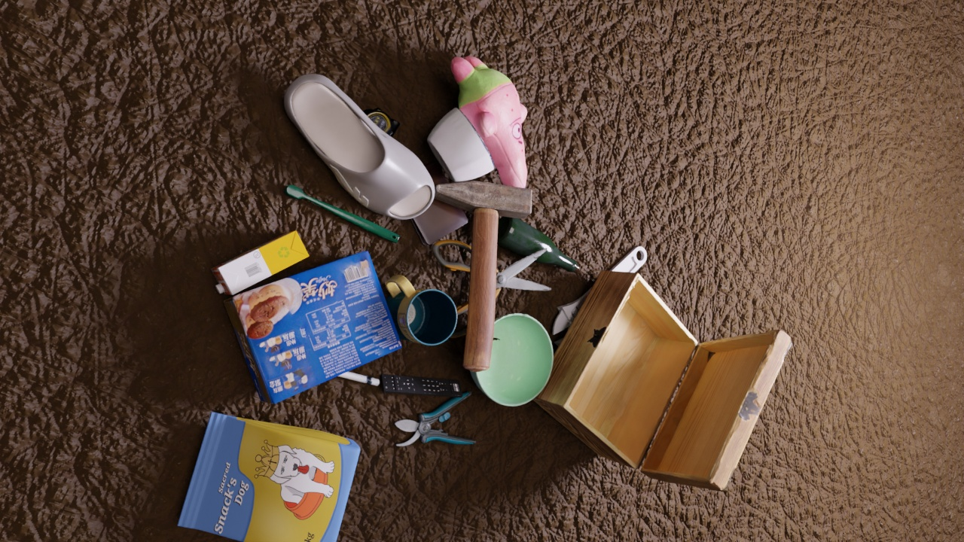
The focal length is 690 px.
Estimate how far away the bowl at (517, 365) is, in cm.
114.6
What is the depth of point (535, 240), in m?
1.170
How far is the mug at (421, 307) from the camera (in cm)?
104.7
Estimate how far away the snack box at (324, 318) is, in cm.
98.1
